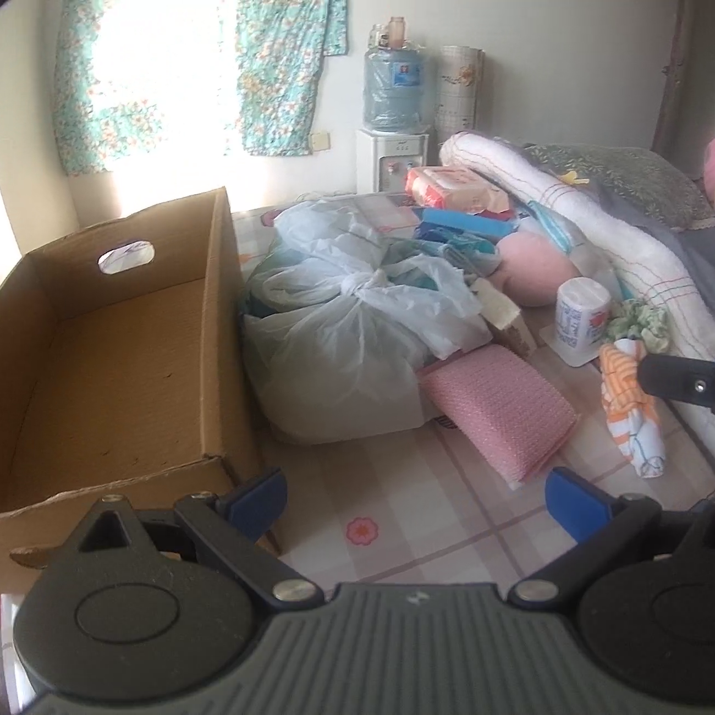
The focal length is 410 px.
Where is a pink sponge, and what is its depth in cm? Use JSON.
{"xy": [498, 407], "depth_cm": 27.7}
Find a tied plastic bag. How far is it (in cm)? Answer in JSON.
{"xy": [336, 335], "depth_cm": 26.9}
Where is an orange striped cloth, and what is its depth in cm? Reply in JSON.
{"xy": [630, 418], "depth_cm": 28.5}
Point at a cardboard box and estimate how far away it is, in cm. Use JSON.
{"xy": [110, 352], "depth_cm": 35.2}
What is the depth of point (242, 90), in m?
1.320
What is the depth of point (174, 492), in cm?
15.9
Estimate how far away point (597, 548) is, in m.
0.073
